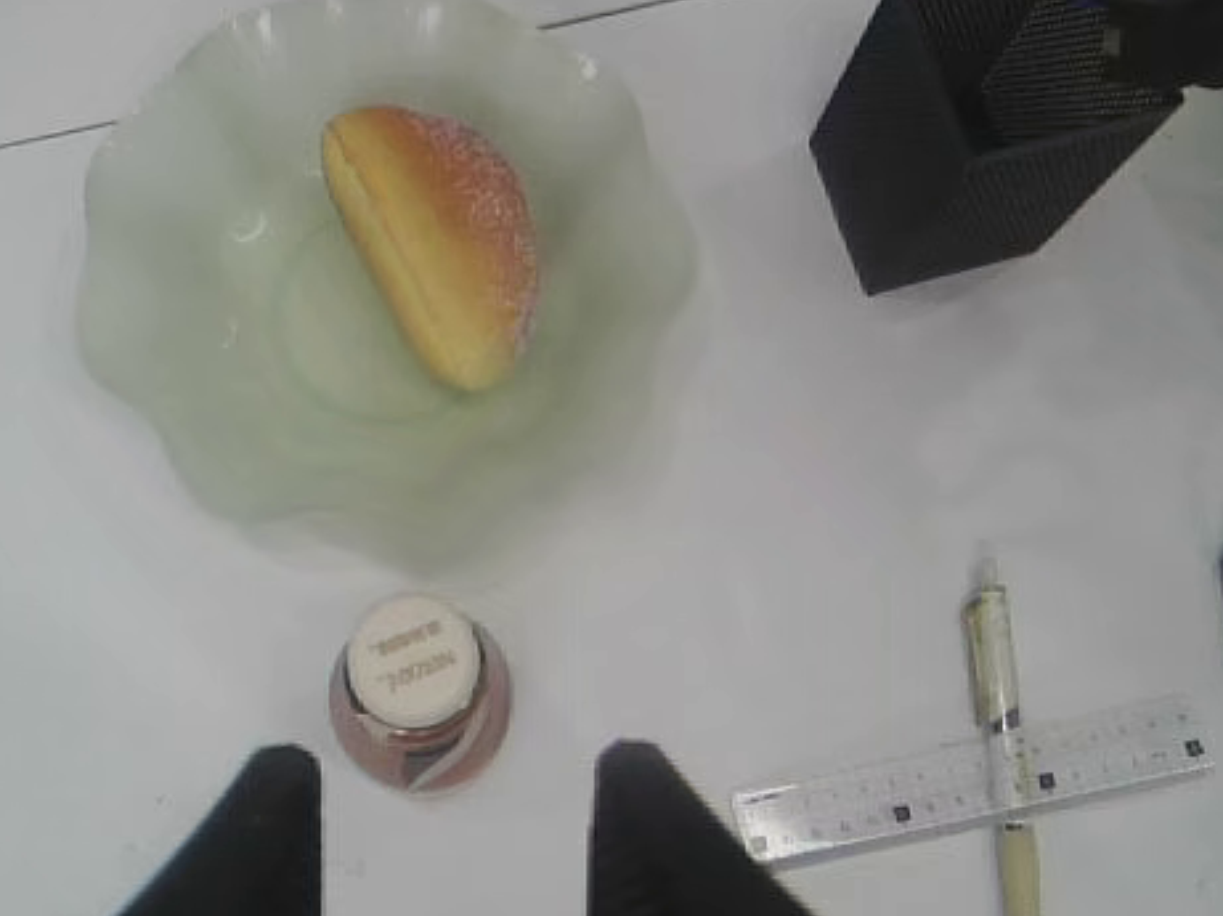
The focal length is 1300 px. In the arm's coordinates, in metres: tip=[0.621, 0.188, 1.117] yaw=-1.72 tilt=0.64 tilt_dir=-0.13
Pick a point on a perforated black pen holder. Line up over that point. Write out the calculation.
Perforated black pen holder: at (969, 192)
Where the gripper would land: (452, 853)
Offset right in the image ≈ 0.169 m
Offset up in the image ≈ 0.210 m
Image right, in the arm's axes = (cos(yaw), sin(yaw)) = (cos(-1.72), sin(-1.72)) = (-0.149, -0.989)
Image up, in the arm's axes = (-sin(yaw), cos(yaw)) = (0.989, -0.149)
Move = offset right × image right + offset up × image up = 0.169 × (-0.149, -0.989) + 0.210 × (0.989, -0.149) = (0.183, -0.198) m
Target = tip + move = (0.621, 0.188) + (0.183, -0.198) = (0.804, -0.010) m
Length of the move = √(0.183² + (-0.198)²) = 0.270 m
Lined up before moving (within 0.02 m)? 0.270 ≥ 0.02, so no
